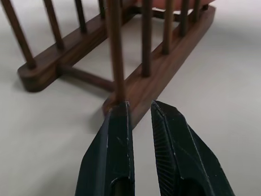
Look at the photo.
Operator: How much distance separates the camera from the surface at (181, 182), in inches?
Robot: about 2.4 inches
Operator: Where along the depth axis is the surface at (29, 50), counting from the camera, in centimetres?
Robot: about 18.7 centimetres
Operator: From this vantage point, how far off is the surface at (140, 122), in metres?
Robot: about 0.174 metres
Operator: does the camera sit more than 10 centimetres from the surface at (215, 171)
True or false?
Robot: false
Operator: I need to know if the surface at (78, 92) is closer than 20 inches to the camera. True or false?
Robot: true
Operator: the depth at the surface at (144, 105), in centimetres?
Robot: about 17.1 centimetres
